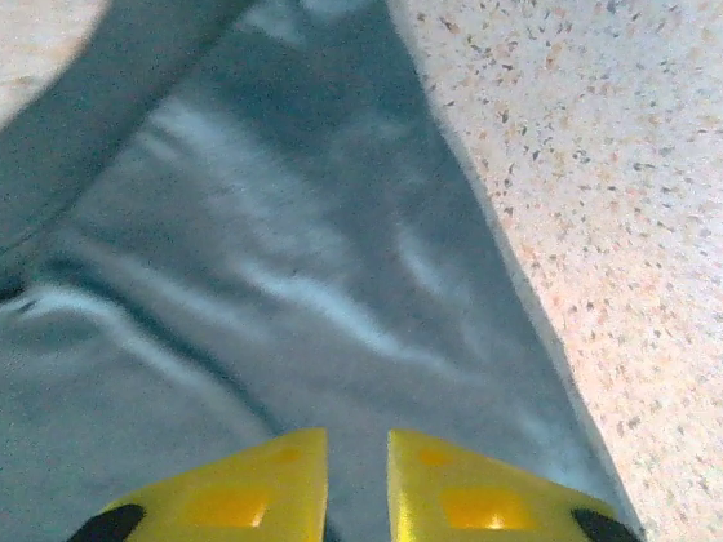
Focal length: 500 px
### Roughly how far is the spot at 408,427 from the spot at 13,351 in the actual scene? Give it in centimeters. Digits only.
13.0

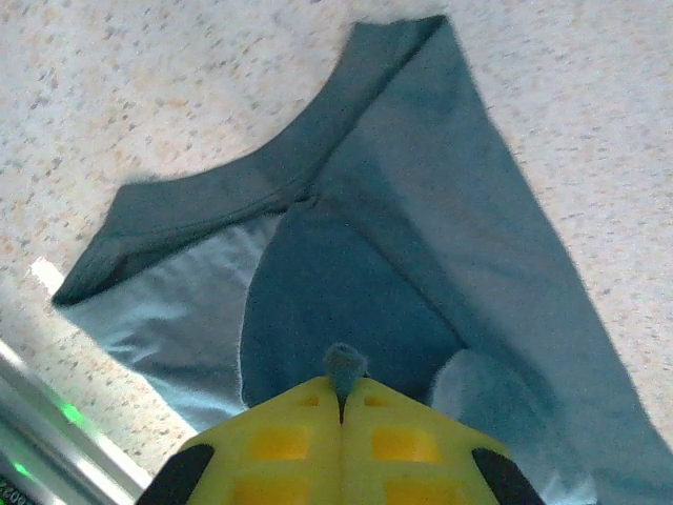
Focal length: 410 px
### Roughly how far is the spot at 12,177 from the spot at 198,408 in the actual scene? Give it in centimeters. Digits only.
14.4

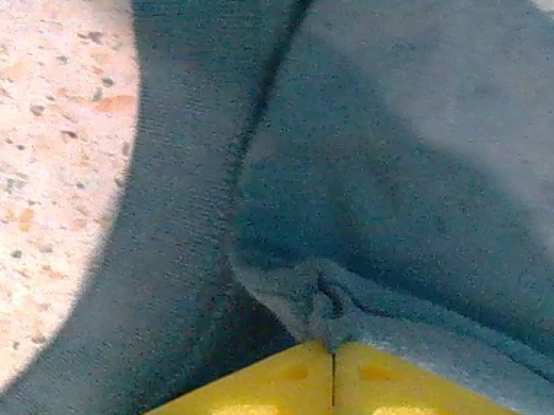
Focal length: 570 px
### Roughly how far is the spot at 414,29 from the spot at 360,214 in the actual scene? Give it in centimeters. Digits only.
4.8

